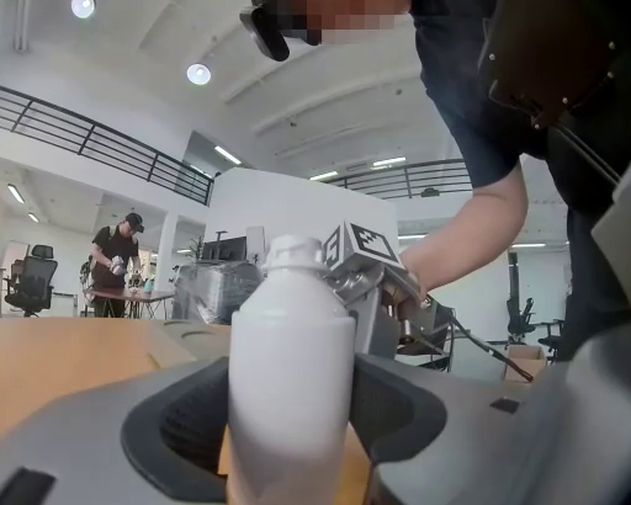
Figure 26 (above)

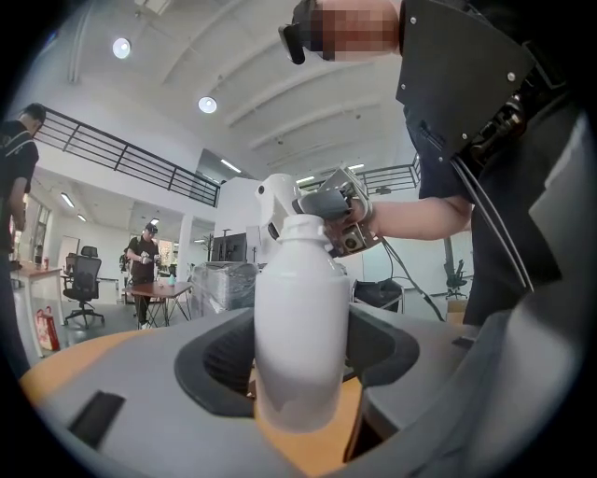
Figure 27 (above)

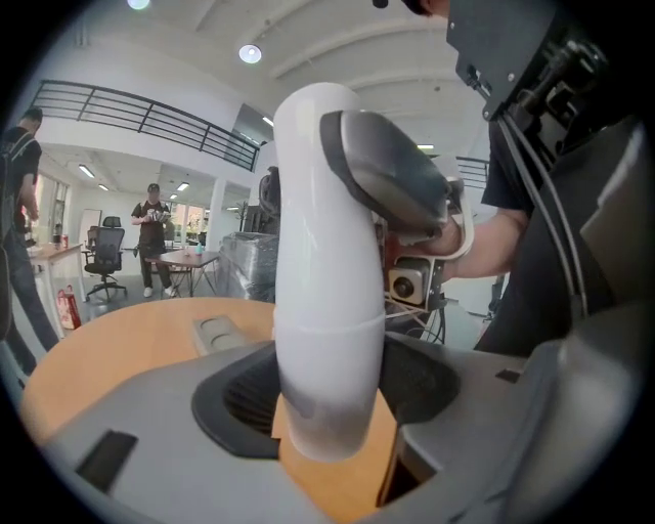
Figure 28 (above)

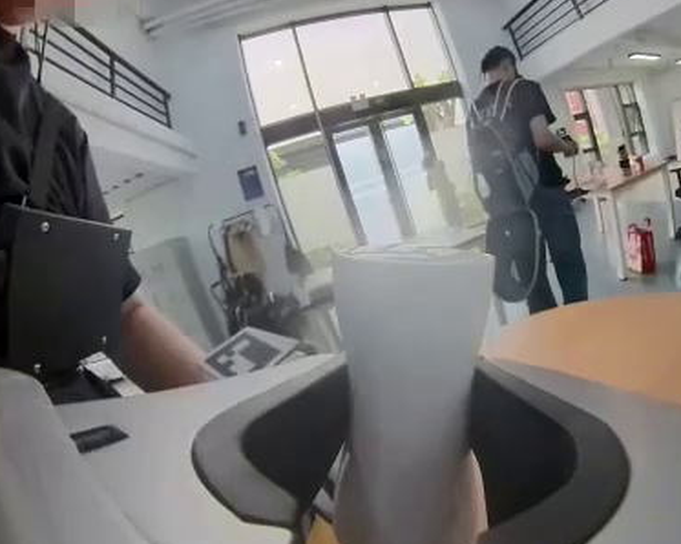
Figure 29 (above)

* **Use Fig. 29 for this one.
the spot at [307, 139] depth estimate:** 546 cm
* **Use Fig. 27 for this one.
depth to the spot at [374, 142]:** 655 cm
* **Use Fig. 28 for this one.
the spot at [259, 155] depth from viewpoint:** 514 cm
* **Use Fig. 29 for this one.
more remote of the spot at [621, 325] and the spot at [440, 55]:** the spot at [440, 55]
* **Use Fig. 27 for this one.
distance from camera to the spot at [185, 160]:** 460 cm
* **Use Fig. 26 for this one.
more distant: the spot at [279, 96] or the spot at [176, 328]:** the spot at [279, 96]
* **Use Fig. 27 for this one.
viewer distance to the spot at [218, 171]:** 760 cm
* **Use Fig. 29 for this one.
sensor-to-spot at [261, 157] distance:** 518 cm
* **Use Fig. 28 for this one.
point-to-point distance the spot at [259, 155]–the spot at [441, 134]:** 863 cm
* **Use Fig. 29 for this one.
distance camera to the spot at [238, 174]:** 522 cm
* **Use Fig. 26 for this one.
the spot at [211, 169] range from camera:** 752 cm
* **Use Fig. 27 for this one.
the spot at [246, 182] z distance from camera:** 508 cm
